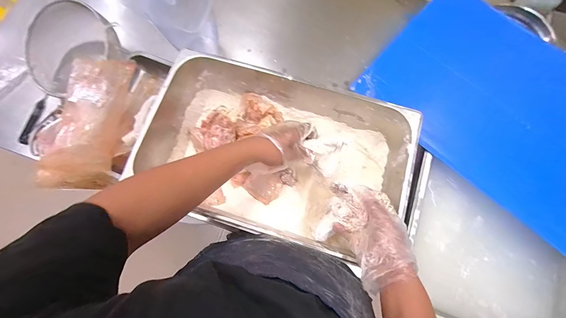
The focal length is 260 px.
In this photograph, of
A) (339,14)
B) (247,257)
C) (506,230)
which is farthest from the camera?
(339,14)

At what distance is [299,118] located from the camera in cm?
64.9

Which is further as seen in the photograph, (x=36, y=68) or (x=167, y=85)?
(x=36, y=68)

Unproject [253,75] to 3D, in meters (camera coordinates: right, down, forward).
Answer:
(-0.066, -0.186, 0.581)

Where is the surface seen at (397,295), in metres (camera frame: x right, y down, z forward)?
(0.156, 0.187, 0.357)

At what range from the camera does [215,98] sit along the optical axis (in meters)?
0.672

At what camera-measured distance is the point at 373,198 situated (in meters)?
0.418

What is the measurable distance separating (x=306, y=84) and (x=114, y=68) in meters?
0.451

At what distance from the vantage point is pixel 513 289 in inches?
19.76

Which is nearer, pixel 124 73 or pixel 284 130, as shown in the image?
pixel 284 130

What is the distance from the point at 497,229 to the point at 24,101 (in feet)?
3.891

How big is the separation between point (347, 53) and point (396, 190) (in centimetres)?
45.4

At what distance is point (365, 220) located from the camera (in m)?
0.450

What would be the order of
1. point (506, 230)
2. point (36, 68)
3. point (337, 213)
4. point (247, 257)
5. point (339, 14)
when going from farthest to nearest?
point (339, 14), point (36, 68), point (506, 230), point (337, 213), point (247, 257)

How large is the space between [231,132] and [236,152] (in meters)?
0.157

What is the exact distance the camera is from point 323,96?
1.873 ft

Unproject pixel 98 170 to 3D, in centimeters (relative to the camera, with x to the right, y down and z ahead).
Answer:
(-42.7, 2.8, 60.3)

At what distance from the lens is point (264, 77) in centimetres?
57.1

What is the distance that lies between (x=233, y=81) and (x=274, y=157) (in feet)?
0.837

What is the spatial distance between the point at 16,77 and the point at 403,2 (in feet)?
3.528

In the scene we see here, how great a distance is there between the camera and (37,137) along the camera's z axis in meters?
0.632

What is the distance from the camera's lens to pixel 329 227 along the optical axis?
48.6 centimetres

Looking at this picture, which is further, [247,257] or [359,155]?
[359,155]
